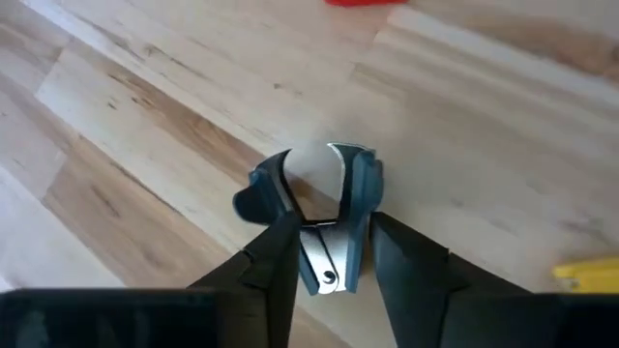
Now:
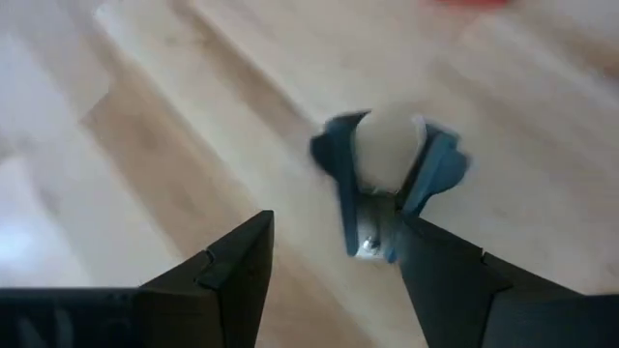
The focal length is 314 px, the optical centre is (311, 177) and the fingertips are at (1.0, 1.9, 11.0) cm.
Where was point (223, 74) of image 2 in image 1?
[165, 126]
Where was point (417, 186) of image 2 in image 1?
[352, 209]
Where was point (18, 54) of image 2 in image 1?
out of view
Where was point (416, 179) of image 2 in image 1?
[350, 203]
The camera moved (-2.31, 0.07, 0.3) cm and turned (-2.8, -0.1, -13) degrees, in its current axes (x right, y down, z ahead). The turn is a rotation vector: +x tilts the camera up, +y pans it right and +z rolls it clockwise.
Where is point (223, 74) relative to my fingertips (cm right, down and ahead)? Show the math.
In image 1: (165, 126)
Lens distortion: small
Corrected for the turn = (165, 126) rotated by (2.8, 0.1, 13) degrees = (181, 78)
Disparity in x = 181 - 223 = -42 px
Pixels from centre = 181 - 311 = -130 px
Depth = (focal length * move right - pixels from centre * move ahead) / disparity = (314 * (-2.31) - (-130) * 0.3) / (-42) = (-725.34 - (-39)) / (-42) = -686.34 / (-42) = 16.3 cm
Right of the camera = (x - centre x) * depth / focal length = (223 - 311) * 16.3 / 314 = -4.6 cm
Down from the camera = (y - centre y) * depth / focal length = (74 - 177) * 16.3 / 314 = -5.3 cm
Offset = (right, down, depth) - fingertips = (-4.6, -5.3, 16.3) - (1.0, 1.9, 11.0) = (-5.6, -7.2, 5.3) cm
Between the fingers? no
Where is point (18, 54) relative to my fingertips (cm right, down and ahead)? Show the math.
In image 1: out of view, so can't triangulate
Depth by eye ≈ 19.1 cm
Right of the camera ≈ -18.0 cm
Down from the camera ≈ -7.5 cm
Offset = (right, down, depth) - fingertips = (-18.0, -7.5, 19.1) - (1.0, 1.9, 11.0) = (-19.0, -9.4, 8.1) cm
Between the fingers? no
